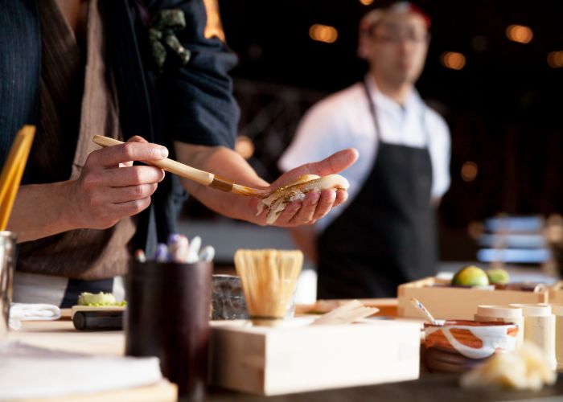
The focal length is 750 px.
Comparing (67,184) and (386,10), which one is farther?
(386,10)

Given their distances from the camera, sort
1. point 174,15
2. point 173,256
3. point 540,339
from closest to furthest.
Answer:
point 173,256 → point 540,339 → point 174,15

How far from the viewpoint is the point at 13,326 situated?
1.08 meters

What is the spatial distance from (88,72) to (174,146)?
0.29 metres

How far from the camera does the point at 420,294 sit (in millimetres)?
1494

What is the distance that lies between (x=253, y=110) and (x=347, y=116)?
16.4ft

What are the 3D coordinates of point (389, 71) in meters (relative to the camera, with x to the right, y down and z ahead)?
(0.46, -0.55, 3.15)

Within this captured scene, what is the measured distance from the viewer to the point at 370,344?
33.8 inches

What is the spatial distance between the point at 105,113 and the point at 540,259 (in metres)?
5.91

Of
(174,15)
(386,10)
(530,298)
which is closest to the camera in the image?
(530,298)

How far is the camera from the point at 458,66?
318 inches

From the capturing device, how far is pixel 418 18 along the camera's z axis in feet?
10.3

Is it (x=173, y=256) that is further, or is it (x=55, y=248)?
(x=55, y=248)

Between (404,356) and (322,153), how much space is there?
216 centimetres

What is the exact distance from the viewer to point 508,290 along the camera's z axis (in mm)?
1446

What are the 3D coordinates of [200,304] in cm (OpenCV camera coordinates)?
(-8, 11, 77)

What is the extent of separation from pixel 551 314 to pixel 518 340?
0.10 metres

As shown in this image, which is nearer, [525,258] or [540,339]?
[540,339]

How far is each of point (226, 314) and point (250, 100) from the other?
22.8 ft

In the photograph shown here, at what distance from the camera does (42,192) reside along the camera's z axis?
125cm

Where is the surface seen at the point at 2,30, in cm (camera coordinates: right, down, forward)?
(-55, -34, 148)

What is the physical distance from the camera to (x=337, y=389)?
78 centimetres

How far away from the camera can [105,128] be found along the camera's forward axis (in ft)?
5.27
